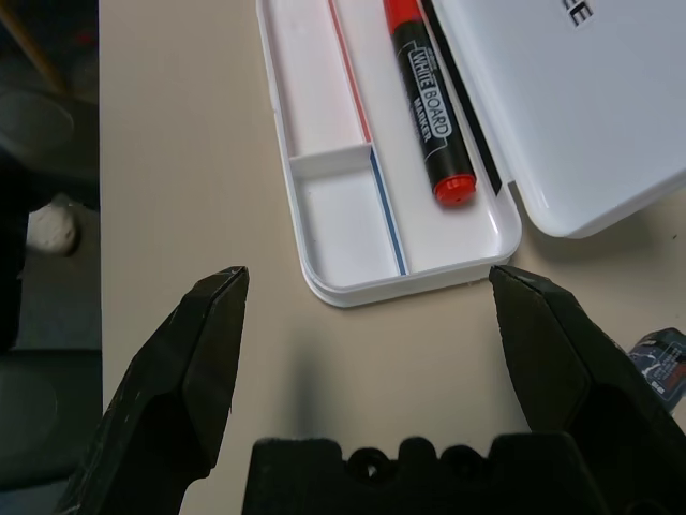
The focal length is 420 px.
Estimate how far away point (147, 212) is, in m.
0.19
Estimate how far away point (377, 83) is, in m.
0.20
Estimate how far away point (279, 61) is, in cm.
20.9
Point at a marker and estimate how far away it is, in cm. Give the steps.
Pixel: (446, 158)
Endpoints: (409, 106), (447, 95)
Span in the image = √((447 − 409)² + (106 − 95)²) = 40 px
True span ≈ 1.7 cm
Distance from the camera = focal length × true span ÷ span in the image = 420 × 1.7 ÷ 40 = 17.9 cm
